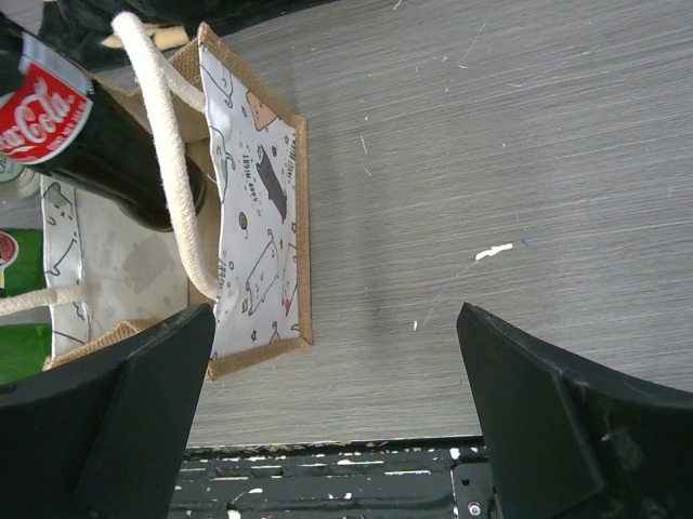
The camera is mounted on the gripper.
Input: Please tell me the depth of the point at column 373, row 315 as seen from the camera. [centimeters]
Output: About 38.2 centimeters.
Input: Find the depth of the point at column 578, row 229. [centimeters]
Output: It's about 34.6 centimeters away.
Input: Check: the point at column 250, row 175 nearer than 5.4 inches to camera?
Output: no
